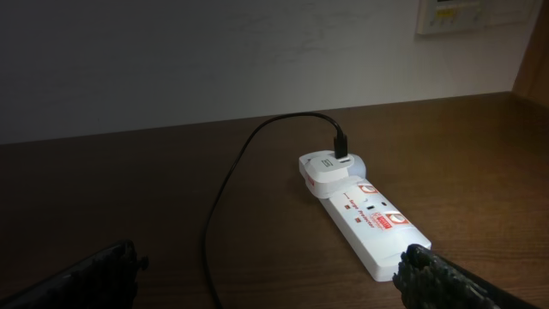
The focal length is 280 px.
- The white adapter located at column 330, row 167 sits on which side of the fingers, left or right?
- Right.
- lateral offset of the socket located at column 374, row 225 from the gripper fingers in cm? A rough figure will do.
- Right 10 centimeters.
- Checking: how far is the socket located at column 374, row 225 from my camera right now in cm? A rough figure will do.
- 29 centimeters.
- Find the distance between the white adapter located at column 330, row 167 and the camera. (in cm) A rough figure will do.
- 33 centimeters.
